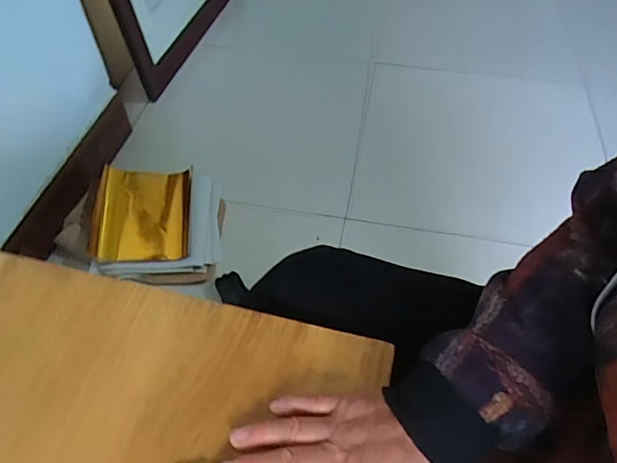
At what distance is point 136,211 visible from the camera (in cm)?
104.2

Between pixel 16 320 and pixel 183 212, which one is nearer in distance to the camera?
pixel 16 320

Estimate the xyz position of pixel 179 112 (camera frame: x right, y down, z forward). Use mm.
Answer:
(-348, -321, 1301)

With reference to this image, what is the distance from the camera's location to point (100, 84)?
104.9cm

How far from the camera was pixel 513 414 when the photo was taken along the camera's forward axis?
296mm

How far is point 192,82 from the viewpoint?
1313 mm

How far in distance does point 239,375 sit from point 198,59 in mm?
1141

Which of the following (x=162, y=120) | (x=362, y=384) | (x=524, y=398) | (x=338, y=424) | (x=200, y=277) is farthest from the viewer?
(x=162, y=120)

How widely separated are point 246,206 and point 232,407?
72.0 cm

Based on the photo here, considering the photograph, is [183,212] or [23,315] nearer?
[23,315]

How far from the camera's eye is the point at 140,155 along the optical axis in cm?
124.4

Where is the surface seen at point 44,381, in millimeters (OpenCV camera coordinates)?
(-207, 118, 380)

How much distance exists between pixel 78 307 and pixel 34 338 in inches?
1.59

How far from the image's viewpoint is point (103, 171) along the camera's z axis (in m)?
1.052

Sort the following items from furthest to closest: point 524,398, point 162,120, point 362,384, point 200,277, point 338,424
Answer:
point 162,120
point 200,277
point 362,384
point 338,424
point 524,398

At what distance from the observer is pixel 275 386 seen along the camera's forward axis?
0.377 meters

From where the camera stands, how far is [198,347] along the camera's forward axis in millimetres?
397

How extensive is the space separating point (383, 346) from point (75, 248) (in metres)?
0.800

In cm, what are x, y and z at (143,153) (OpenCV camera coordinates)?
(-42.7, -20.1, 124.7)

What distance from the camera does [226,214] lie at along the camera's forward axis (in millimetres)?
1043

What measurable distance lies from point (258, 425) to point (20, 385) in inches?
7.54

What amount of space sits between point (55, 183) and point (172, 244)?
0.933ft

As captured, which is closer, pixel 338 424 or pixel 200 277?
pixel 338 424
